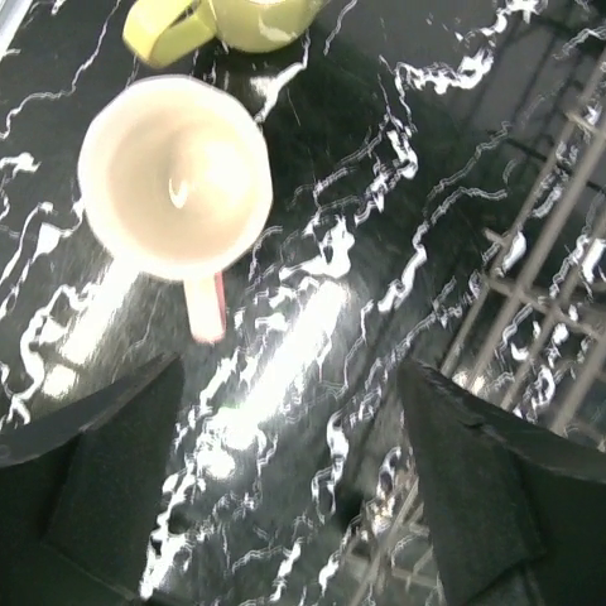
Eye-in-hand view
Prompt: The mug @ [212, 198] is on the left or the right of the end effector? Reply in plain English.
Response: Aligning the TCP with the mug @ [212, 198] requires a shift to the left.

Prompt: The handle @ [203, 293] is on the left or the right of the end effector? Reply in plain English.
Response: Aligning the TCP with the handle @ [203, 293] requires a shift to the left.

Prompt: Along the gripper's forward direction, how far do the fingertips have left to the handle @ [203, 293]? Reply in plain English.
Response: To be level with the handle @ [203, 293], the gripper must still advance 7.3 centimetres.

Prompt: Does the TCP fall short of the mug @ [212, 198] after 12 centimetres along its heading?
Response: yep

